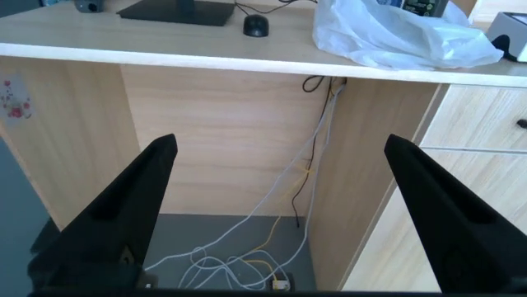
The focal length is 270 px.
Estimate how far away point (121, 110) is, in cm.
87.6
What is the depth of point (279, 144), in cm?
104.1
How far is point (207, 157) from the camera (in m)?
1.074
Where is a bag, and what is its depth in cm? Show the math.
Location: (404, 37)
Opposite edges: (313, 32), (488, 39)
Span in pixels = √((488 − 313)² + (39 − 32)²) = 175 px
Real span ≈ 24.7 cm
Depth = focal length × real span ÷ span in pixels = 270 × 24.7 ÷ 175 = 38.1 cm
